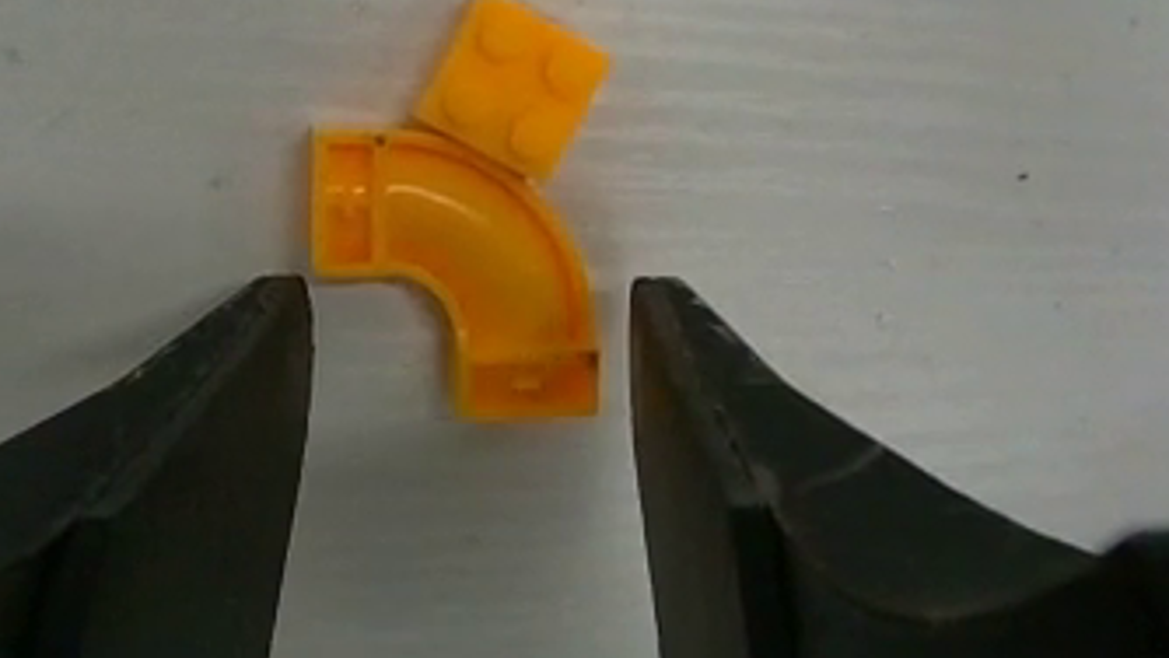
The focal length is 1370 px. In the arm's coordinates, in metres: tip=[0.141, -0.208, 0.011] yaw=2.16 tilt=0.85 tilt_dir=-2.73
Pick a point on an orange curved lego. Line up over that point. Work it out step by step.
Orange curved lego: at (453, 267)
Where the gripper would land: (481, 299)
Gap right in the picture: about -0.004 m
Gap up in the picture: about 0.004 m
Picture right, in the arm's axes = (cos(yaw), sin(yaw)) = (cos(2.16), sin(2.16)) = (-0.556, 0.831)
Picture up, in the arm's axes = (-sin(yaw), cos(yaw)) = (-0.831, -0.556)
Move = gap right * picture right + gap up * picture up = -0.004 * (-0.556, 0.831) + 0.004 * (-0.831, -0.556) = (-0.001, -0.006) m
New position = tip + move = (0.141, -0.208) + (-0.001, -0.006) = (0.140, -0.214) m
Length of the move = sqrt((-0.001)^2 + (-0.006)^2) = 0.006 m
Lined up to begin with (within 0.02 m)? 0.006 < 0.02, so yes
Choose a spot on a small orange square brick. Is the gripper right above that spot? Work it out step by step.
Small orange square brick: at (512, 75)
Where the gripper would land: (481, 299)
Gap right in the picture: about 0.003 m
Gap up in the picture: about 0.024 m
Picture right, in the arm's axes = (cos(yaw), sin(yaw)) = (cos(2.16), sin(2.16)) = (-0.556, 0.831)
Picture up, in the arm's axes = (-sin(yaw), cos(yaw)) = (-0.831, -0.556)
Move = gap right * picture right + gap up * picture up = 0.003 * (-0.556, 0.831) + 0.024 * (-0.831, -0.556) = (-0.022, -0.011) m
New position = tip + move = (0.141, -0.208) + (-0.022, -0.011) = (0.119, -0.219) m
Length of the move = sqrt((-0.022)^2 + (-0.011)^2) = 0.025 m
Lined up (within 0.02 m)? 0.025 >= 0.02, so no
